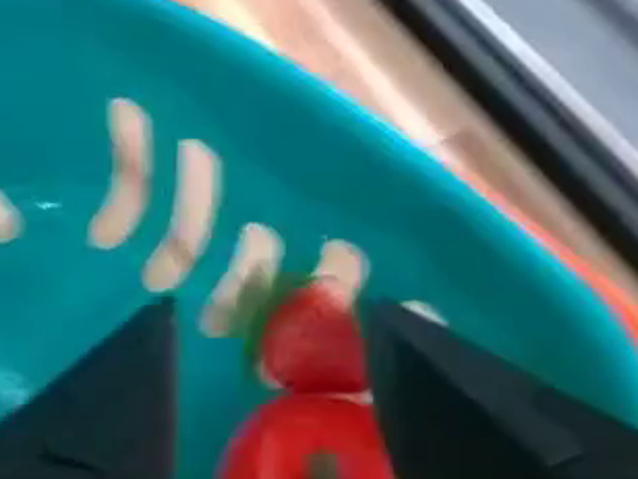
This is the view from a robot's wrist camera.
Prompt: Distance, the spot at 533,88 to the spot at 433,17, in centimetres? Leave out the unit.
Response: 5.2

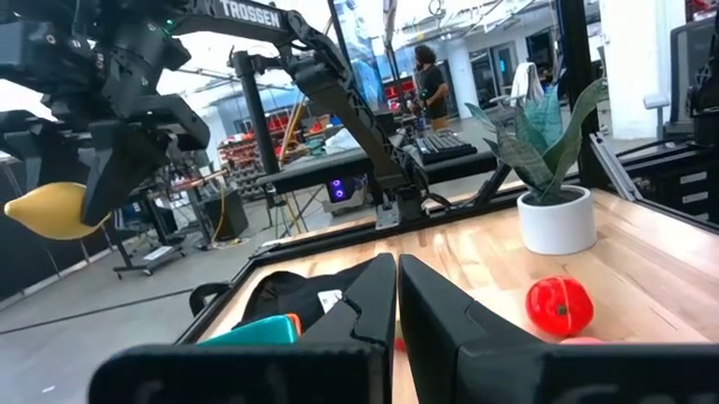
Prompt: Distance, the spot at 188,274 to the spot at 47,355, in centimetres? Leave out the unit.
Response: 116.6

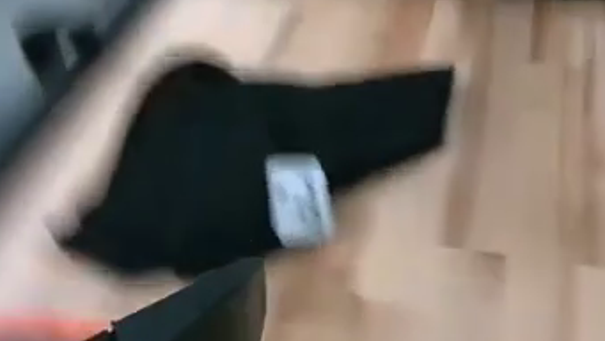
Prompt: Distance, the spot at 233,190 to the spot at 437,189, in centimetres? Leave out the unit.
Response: 14.5

